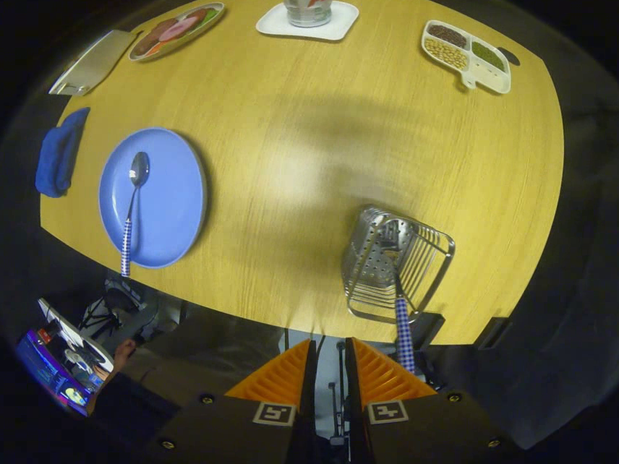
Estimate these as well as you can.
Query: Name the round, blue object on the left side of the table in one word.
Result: Plate
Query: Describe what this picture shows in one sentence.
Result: A gripper with orange fingers faces a light wooden table holding a blue plate with a spoon, a metal wire rack with a checkered-handled utensil in it, a divided white dish of small foods, and a few other items near the edges.
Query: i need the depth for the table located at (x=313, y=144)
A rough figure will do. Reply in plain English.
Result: Its depth is about 0.27 m.
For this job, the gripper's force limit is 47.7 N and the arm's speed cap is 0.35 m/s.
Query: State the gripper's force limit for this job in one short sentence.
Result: The gripper's force limit is 47.7 N.
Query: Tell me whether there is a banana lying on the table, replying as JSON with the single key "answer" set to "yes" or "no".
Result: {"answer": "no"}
